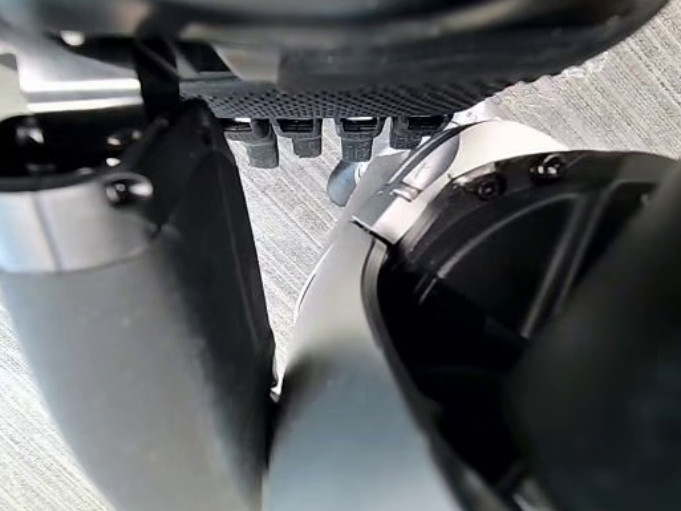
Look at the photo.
viewer distance to pixel (x=534, y=161) = 9.9 cm
closest to lens, pixel (x=563, y=462) or pixel (x=609, y=73) = pixel (x=563, y=462)
sensor-to-pixel (x=121, y=299) distance = 4.8 cm
depth to pixel (x=213, y=284) = 5.7 cm
